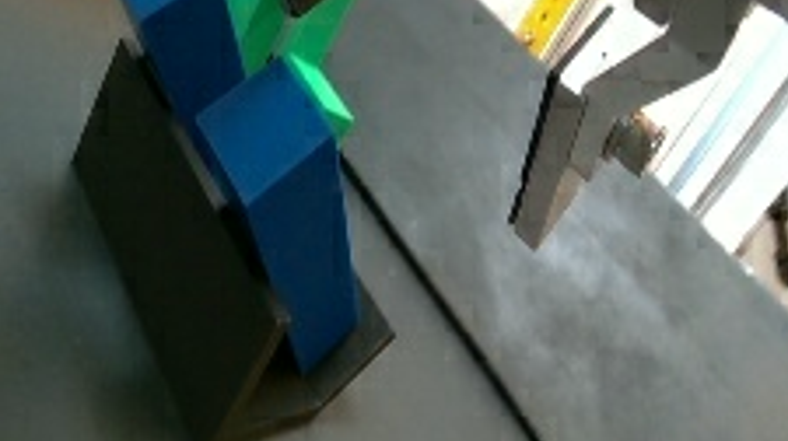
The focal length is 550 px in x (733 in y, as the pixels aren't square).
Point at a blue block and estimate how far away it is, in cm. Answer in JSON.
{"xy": [271, 152], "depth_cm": 15.4}
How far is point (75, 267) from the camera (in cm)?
19.7
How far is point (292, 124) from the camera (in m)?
0.16
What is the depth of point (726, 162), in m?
0.46
